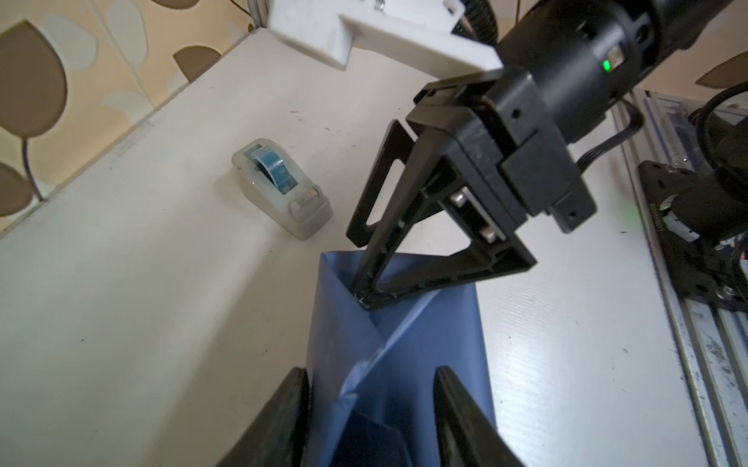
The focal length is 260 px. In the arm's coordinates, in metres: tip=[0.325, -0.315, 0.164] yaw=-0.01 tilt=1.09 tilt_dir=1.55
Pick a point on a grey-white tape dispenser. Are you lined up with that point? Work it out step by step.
Grey-white tape dispenser: pixel (283, 193)
Spot straight below the gripper: (370, 408)
Error right in the picture ~ -0.095 m
Error up in the picture ~ 0.184 m
Picture right, in the arm's axes = (cos(yaw), sin(yaw)) = (cos(-0.01), sin(-0.01)) = (1.000, -0.010)
Picture up, in the arm's axes = (-sin(yaw), cos(yaw)) = (0.010, 1.000)
Move = error right * picture right + error up * picture up = -0.095 * (1.000, -0.010) + 0.184 * (0.010, 1.000) = (-0.093, 0.185) m
Goal = tip + move = (0.325, -0.315) + (-0.093, 0.185) = (0.232, -0.130) m
Length of the move = sqrt((-0.093)**2 + 0.185**2) = 0.207 m
Lined up (within 0.02 m)? 0.207 >= 0.02, so no
